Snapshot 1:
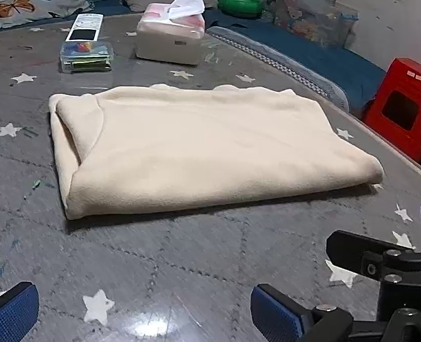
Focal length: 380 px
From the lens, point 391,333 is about 8 centimetres away.
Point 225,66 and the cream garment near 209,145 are 27 centimetres apart.
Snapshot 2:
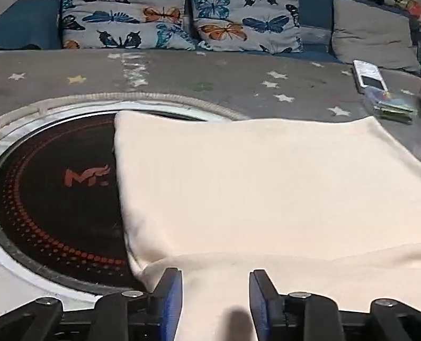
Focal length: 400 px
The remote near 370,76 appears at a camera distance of 60 centimetres.
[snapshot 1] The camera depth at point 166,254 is 23 centimetres.
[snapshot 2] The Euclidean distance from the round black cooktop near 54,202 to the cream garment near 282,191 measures 17 centimetres.
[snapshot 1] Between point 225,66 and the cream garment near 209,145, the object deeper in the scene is point 225,66.
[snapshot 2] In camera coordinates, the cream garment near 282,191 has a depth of 29 centimetres.
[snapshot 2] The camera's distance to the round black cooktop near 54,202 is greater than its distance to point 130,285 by 5 centimetres.
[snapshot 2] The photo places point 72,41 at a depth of 159 centimetres.
